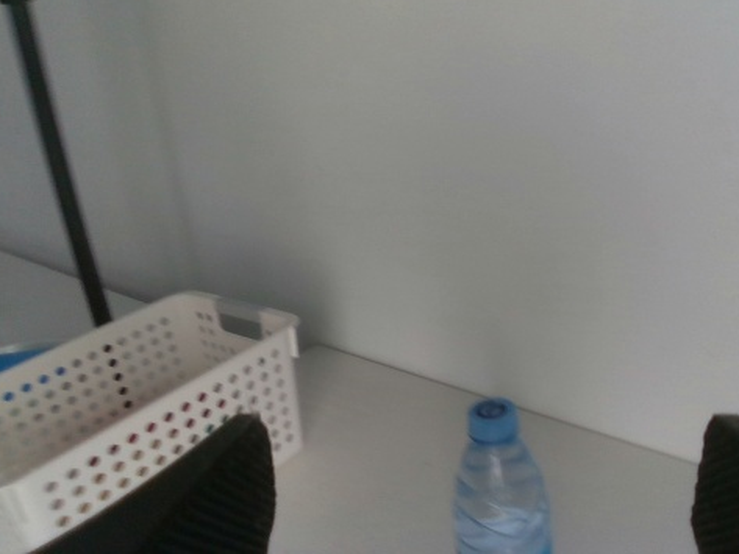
fingers to the bottle forward along the gripper's axis (mm): 257
the bottle sideways distance from gripper (mm; use signs: + is right): 25
Camera frame vertical offset sign from the tool axis for the bottle: down
